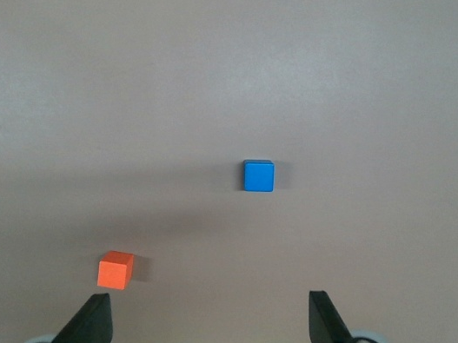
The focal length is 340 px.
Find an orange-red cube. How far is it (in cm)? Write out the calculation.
Location: (117, 264)
Endpoints: (112, 287), (118, 252)
Size in pixels = √((118 − 112)² + (287 − 252)²) = 36 px
True size ≈ 6.4 cm
Depth = focal length × true size ÷ size in pixels = 340 × 6.4 ÷ 36 = 60.4 cm
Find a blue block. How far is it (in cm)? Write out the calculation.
Location: (258, 171)
Endpoints: (259, 160), (259, 191)
Size in pixels = 191 − 160 = 31 px
True size ≈ 5.3 cm
Depth = focal length × true size ÷ size in pixels = 340 × 5.3 ÷ 31 = 58.1 cm
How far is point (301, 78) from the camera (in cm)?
59.4
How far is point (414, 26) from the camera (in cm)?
57.8
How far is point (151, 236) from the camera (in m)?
0.64
